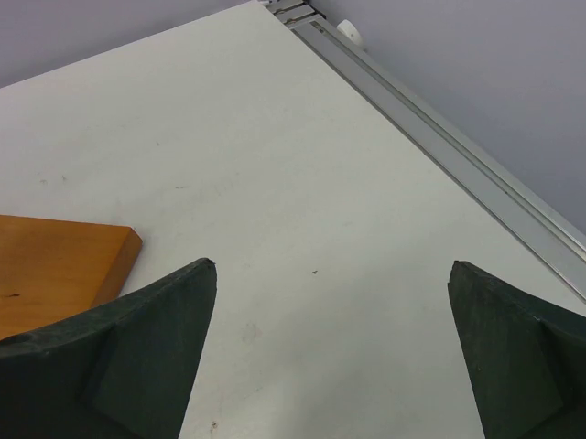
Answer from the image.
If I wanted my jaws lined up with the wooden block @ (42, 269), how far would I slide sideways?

Probably 18.9 cm to the left.

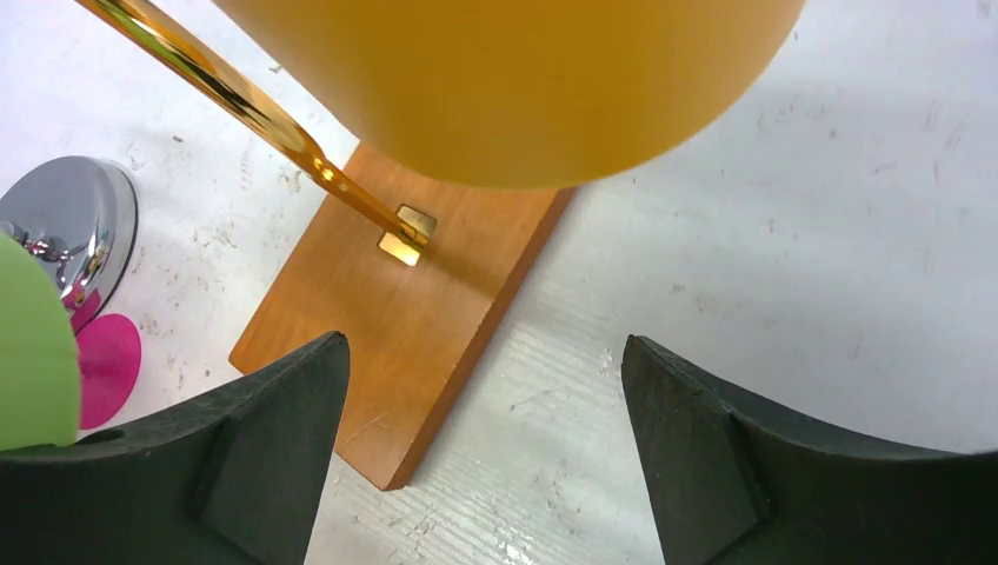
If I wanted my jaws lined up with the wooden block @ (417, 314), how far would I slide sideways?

Probably 3.4 cm to the left.

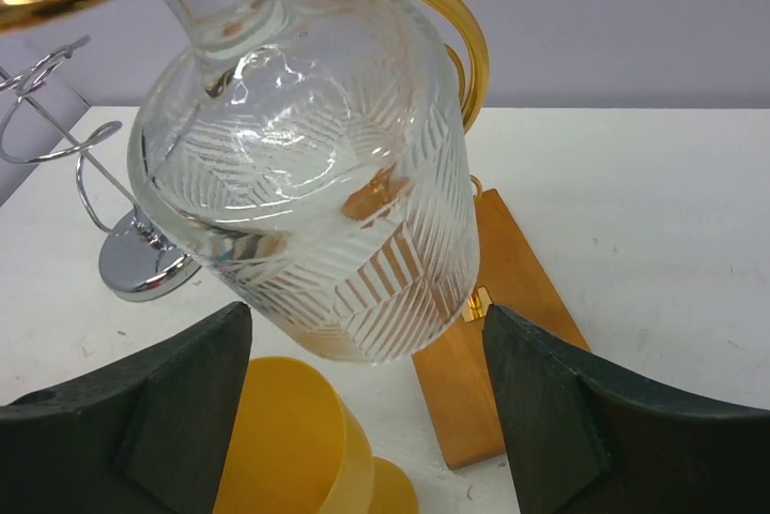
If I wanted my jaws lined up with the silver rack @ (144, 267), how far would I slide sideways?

Probably 25.0 cm to the left.

